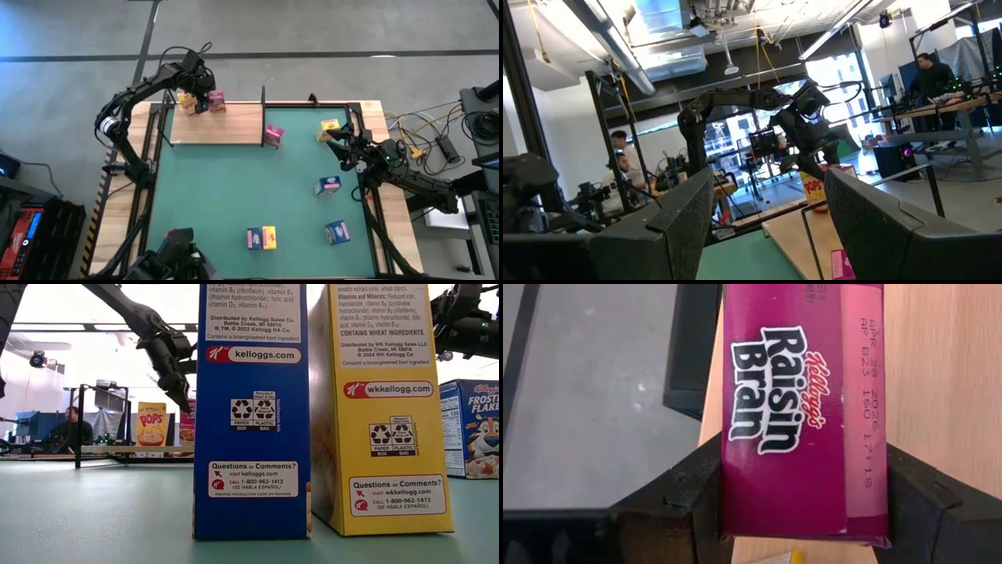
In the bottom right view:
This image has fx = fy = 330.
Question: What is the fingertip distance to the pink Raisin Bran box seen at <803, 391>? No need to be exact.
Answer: about 4 centimetres

